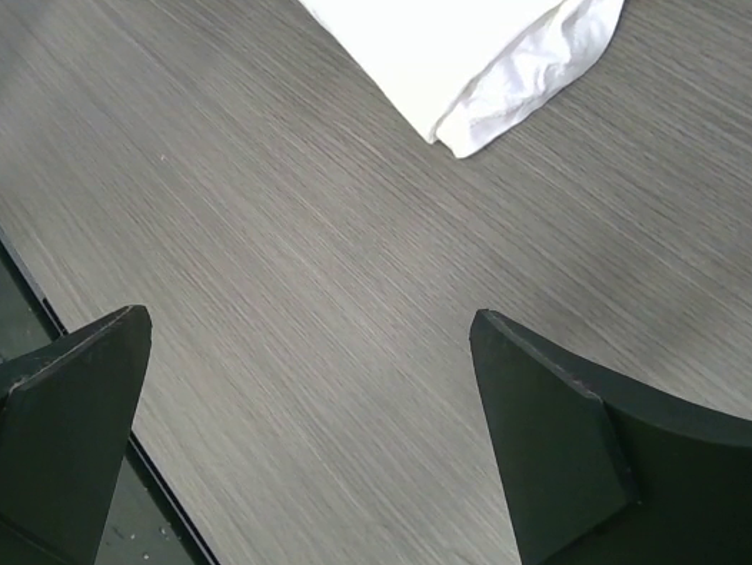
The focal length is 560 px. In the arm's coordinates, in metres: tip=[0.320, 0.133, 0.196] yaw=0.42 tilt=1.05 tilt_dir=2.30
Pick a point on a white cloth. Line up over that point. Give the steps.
White cloth: at (473, 12)
Spot straight below the gripper: (470, 316)
Offset right in the image ~ 0.014 m
Offset up in the image ~ 0.157 m
Image right, in the arm's axes = (cos(yaw), sin(yaw)) = (cos(0.42), sin(0.42)) = (0.913, 0.408)
Image up, in the arm's axes = (-sin(yaw), cos(yaw)) = (-0.408, 0.913)
Move = offset right * image right + offset up * image up = 0.014 * (0.913, 0.408) + 0.157 * (-0.408, 0.913) = (-0.051, 0.149) m
Goal = tip + move = (0.320, 0.133) + (-0.051, 0.149) = (0.269, 0.282) m
Length of the move = sqrt((-0.051)**2 + 0.149**2) = 0.157 m
Lined up already (within 0.02 m)? 0.157 >= 0.02, so no
